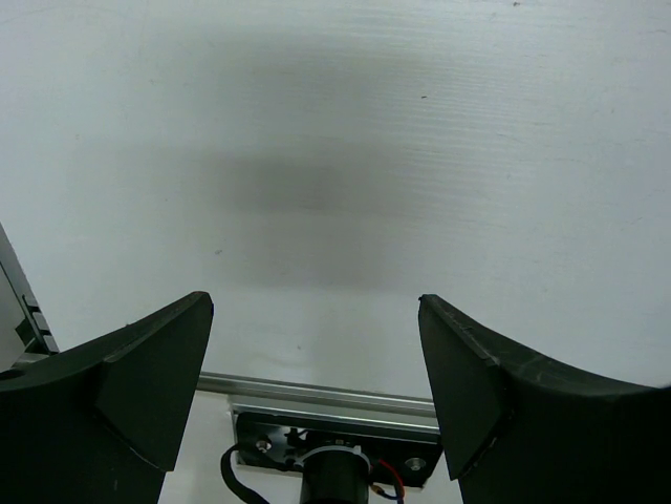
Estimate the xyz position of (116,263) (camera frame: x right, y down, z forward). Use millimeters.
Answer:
(-153, 5, 297)

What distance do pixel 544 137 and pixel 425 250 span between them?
9.4 centimetres

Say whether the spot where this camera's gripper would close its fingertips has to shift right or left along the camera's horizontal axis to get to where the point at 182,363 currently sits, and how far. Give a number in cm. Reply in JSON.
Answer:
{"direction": "left", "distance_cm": 3.8}

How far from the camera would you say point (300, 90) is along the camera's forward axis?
0.215 metres

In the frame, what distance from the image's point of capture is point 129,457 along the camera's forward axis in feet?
0.303

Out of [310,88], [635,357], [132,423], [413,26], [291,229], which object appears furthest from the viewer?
[635,357]

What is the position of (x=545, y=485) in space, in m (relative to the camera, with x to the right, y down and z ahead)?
(0.035, 0.037, 0.066)

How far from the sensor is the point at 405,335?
0.315 meters

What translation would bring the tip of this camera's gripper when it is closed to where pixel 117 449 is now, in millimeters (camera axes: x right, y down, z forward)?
(-40, 25, -62)

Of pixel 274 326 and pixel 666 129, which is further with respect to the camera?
pixel 274 326

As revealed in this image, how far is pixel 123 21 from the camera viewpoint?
0.203 meters

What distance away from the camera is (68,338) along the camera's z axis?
13.89 inches

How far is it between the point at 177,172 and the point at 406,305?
177 millimetres

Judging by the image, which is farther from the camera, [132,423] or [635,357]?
[635,357]

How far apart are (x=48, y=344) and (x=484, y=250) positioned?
0.396 meters

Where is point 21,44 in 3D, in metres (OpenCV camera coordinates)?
(-0.160, -0.111, 0.213)

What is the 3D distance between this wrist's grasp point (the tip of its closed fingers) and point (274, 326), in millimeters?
179

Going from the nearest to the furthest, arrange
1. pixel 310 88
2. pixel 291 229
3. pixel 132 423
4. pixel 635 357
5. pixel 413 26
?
pixel 132 423 → pixel 413 26 → pixel 310 88 → pixel 291 229 → pixel 635 357

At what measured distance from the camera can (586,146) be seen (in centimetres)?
21.9

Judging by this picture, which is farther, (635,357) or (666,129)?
(635,357)

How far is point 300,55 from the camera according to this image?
8.08 inches

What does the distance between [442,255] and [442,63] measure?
117 mm

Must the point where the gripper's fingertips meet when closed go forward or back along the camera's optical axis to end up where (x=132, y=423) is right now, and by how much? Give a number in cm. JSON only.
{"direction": "back", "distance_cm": 5.6}

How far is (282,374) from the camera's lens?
1.167 ft

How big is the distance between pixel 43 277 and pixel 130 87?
0.586 feet

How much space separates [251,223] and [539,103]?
0.177m

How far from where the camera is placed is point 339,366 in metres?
0.343
